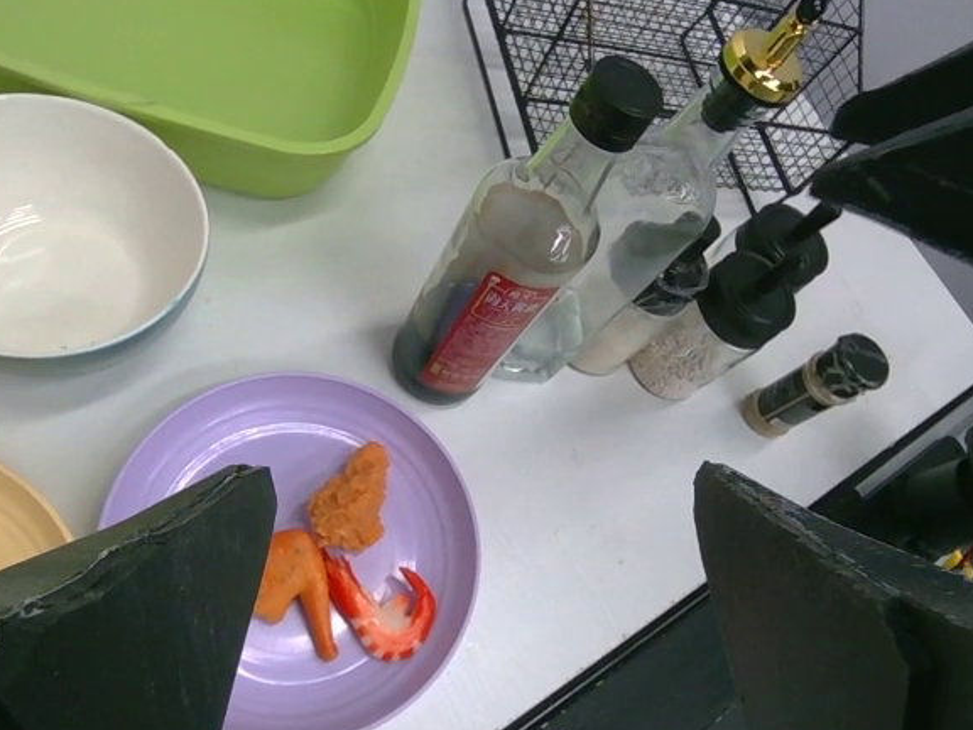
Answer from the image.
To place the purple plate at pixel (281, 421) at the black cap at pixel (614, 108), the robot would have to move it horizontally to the right in the image.
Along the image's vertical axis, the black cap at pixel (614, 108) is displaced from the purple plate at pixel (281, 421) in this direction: up.
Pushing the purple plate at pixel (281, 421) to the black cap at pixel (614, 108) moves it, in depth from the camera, closer
